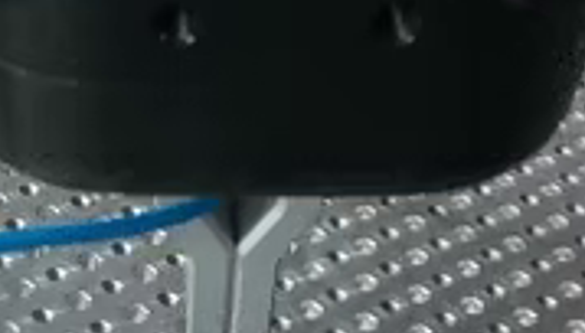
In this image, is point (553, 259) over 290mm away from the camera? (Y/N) Y
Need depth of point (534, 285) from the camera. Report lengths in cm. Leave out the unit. 39.4
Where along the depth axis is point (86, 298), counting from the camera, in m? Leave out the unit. 0.332
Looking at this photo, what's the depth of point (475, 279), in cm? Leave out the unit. 38.8
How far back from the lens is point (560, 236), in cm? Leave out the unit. 42.0
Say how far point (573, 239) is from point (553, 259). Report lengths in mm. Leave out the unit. 18
